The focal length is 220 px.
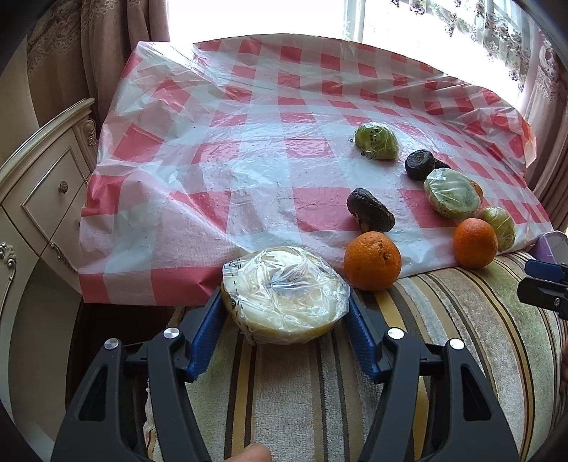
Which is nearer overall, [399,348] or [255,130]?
[399,348]

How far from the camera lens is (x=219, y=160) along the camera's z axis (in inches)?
9.24

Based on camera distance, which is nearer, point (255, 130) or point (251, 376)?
point (251, 376)

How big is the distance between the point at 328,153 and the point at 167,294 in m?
0.226

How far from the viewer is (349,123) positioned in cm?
32.3

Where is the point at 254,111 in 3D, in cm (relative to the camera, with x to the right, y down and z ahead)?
(-5.6, -22.5, 34.8)

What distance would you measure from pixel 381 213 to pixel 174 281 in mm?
142

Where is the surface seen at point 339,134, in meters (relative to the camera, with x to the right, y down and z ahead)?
(0.079, -0.146, 0.287)

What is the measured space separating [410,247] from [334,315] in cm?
10.7

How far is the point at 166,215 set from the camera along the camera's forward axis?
13.5cm

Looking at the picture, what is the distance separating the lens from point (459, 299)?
0.358 feet

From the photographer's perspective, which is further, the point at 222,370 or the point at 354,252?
the point at 354,252

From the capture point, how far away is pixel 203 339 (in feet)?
0.250

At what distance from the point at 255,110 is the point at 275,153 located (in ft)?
0.584

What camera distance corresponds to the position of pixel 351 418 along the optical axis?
0.071m

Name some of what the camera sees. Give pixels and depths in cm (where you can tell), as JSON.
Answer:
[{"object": "striped cushion", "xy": [443, 338], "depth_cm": 8.9}, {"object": "cream dresser", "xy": [39, 192]}, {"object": "checked plastic cloth", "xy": [213, 160], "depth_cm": 23.5}]

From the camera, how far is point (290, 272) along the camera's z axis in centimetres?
11.0

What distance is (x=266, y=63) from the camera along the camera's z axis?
0.434 meters
